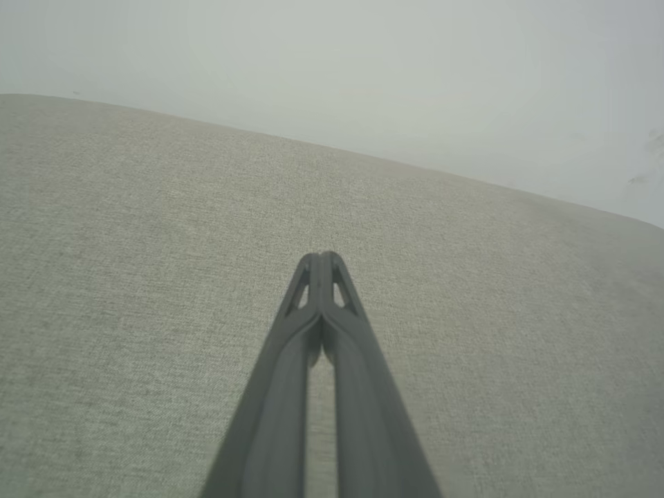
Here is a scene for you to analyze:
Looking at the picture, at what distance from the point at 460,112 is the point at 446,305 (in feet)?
1.574

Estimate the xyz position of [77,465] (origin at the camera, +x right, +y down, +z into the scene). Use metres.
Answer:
(-0.109, 0.093, 0.144)

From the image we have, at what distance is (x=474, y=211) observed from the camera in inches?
15.08

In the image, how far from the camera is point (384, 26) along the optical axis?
1.710 ft

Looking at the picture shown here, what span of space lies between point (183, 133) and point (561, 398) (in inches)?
17.16

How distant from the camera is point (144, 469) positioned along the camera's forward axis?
0.149 metres

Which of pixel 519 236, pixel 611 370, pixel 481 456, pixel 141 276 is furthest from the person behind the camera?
pixel 519 236

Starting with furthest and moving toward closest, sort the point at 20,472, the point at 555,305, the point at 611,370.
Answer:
the point at 555,305
the point at 611,370
the point at 20,472

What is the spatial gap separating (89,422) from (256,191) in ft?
0.692

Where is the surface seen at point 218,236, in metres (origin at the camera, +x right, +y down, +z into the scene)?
(-0.085, -0.009, 0.256)

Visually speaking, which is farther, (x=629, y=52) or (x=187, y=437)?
(x=629, y=52)

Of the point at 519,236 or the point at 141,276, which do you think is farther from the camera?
the point at 519,236

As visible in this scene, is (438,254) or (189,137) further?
(189,137)

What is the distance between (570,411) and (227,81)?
0.623 meters

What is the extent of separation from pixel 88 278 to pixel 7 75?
0.628m

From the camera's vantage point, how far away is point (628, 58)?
1.801 ft

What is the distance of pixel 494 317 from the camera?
0.258m

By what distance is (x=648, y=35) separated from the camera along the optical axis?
0.526 m

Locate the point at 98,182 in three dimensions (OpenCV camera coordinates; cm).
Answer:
(-19.1, -5.4, 27.5)

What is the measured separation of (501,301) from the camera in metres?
0.273

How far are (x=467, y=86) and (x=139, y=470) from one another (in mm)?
658

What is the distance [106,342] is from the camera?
0.180m

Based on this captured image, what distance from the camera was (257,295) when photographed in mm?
223
